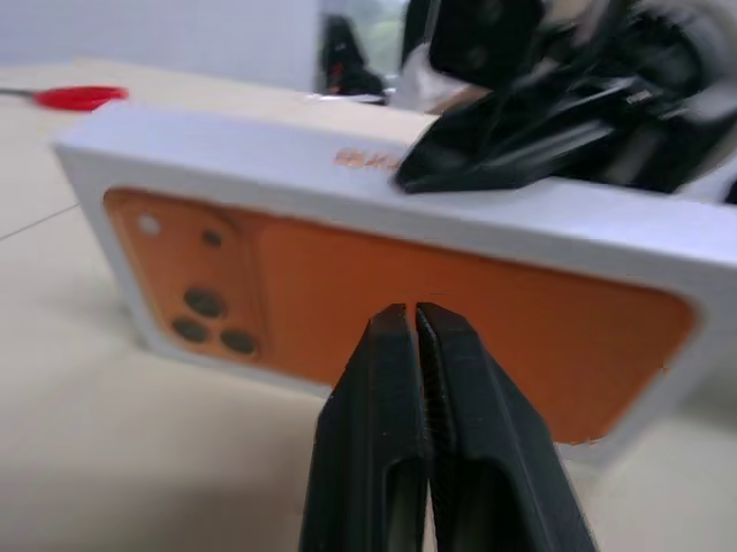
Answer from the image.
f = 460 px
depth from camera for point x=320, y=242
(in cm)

12.1

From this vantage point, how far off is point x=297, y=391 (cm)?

17.3

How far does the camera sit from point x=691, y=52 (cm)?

13.3

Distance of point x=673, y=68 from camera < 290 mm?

yes

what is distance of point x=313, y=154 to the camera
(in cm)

12.1

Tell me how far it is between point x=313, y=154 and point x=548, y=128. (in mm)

61

